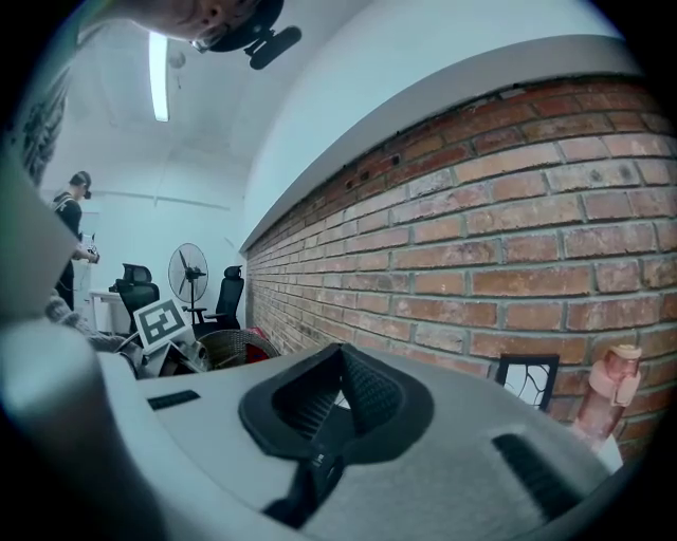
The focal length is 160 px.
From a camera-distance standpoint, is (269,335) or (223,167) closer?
(269,335)

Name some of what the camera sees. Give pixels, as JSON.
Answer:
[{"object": "pedestal fan", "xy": [188, 276]}, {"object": "red brick wall", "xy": [508, 211]}, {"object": "ceiling strip light", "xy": [160, 73]}]

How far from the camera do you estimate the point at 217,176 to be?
205.6cm

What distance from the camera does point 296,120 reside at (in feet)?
2.38

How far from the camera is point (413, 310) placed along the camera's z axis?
342 mm

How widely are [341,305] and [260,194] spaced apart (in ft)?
3.75

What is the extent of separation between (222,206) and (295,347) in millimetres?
2567

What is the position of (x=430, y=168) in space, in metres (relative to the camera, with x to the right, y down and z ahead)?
(0.216, -0.239, 0.321)

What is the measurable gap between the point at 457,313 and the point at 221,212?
2990mm

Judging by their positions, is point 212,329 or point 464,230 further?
point 212,329

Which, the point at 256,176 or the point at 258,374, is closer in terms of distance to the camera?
the point at 258,374

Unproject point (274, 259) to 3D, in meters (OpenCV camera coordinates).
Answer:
(-0.501, -0.057, 1.152)

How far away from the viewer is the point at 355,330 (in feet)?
1.55

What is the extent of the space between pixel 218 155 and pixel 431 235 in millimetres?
3443

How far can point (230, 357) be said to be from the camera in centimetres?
82.7

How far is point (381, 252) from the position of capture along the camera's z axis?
0.43 m

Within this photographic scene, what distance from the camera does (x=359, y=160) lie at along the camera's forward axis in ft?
1.67

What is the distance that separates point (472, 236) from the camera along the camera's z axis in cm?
25.5
